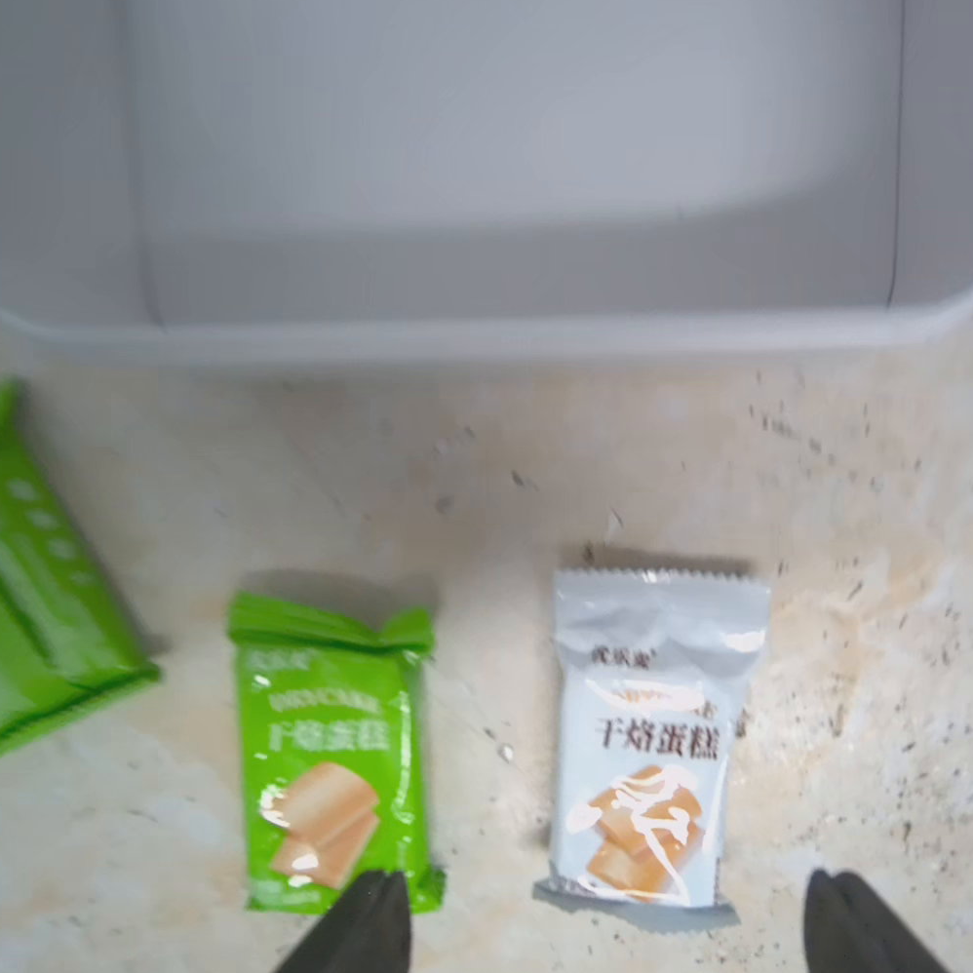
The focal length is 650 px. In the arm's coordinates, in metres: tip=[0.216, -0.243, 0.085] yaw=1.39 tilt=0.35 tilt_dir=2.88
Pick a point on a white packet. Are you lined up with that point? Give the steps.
White packet: pixel (657, 633)
Where the gripper would land: (570, 681)
Gap right in the picture ≈ 0.023 m
Gap up in the picture ≈ 0.012 m
Picture right, in the arm's axes = (cos(yaw), sin(yaw)) = (cos(1.39), sin(1.39)) = (0.180, 0.984)
Picture up, in the arm's axes = (-sin(yaw), cos(yaw)) = (-0.984, 0.180)
Move = gap right · picture right + gap up · picture up = 0.023 · (0.180, 0.984) + 0.012 · (-0.984, 0.180) = (-0.008, 0.025) m
Target = tip + move = (0.216, -0.243) + (-0.008, 0.025) = (0.208, -0.218) m
Length of the move = √((-0.008)² + 0.025²) = 0.026 m
Lined up (within 0.02 m)? 0.026 ≥ 0.02, so no
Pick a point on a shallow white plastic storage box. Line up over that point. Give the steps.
Shallow white plastic storage box: pixel (326, 133)
Where the gripper would land: (570, 681)
Gap right in the picture ≈ -0.056 m
Gap up in the picture ≈ 0.125 m
Picture right, in the arm's axes = (cos(yaw), sin(yaw)) = (cos(1.39), sin(1.39)) = (0.180, 0.984)
Picture up, in the arm's axes = (-sin(yaw), cos(yaw)) = (-0.984, 0.180)
Move = gap right · picture right + gap up · picture up = -0.056 · (0.180, 0.984) + 0.125 · (-0.984, 0.180) = (-0.133, -0.033) m
Target = tip + move = (0.216, -0.243) + (-0.133, -0.033) = (0.083, -0.276) m
Length of the move = √((-0.133)² + (-0.033)²) = 0.137 m
Lined up before moving (within 0.02 m)? 0.137 ≥ 0.02, so no
